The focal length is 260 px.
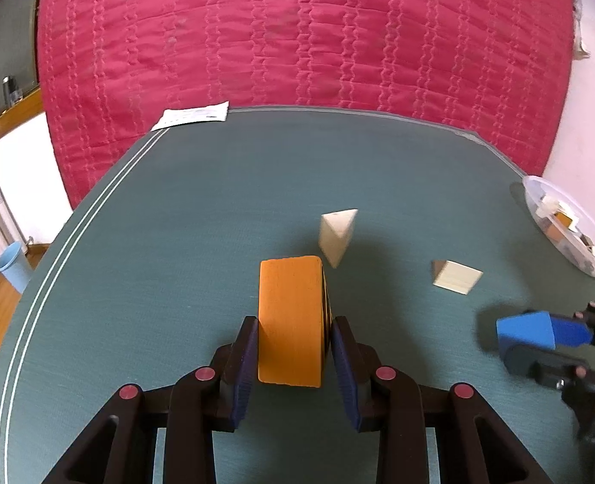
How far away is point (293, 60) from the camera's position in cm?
48.1

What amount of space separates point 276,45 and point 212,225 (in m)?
0.477

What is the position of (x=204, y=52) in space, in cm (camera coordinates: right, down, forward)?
(-20.2, -41.8, 44.3)

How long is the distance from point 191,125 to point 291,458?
1.628ft

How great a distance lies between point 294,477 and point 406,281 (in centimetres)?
14.8

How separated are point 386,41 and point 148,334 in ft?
2.220

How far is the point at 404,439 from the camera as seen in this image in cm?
4.8

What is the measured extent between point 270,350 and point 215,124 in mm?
428

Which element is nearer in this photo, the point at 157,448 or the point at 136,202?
the point at 157,448

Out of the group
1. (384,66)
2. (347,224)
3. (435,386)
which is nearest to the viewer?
(435,386)

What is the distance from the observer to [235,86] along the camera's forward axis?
50.4 centimetres

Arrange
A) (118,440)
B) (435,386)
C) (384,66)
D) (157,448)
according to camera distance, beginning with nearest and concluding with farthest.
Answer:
(118,440) < (157,448) < (435,386) < (384,66)

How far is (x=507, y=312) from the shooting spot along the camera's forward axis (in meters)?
0.157

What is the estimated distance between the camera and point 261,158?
0.316 m

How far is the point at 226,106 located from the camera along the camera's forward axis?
0.486 metres

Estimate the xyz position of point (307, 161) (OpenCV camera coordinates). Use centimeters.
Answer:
(1.2, -9.8, 31.2)

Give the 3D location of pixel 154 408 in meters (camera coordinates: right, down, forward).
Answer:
(-0.046, 0.052, 0.063)

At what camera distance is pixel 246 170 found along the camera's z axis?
29.2cm

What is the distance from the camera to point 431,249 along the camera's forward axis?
207 millimetres

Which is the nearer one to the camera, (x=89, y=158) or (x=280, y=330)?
(x=280, y=330)

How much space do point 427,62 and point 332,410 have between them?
0.711m

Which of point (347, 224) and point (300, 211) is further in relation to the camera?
point (300, 211)

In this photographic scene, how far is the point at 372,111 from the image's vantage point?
1.761 feet
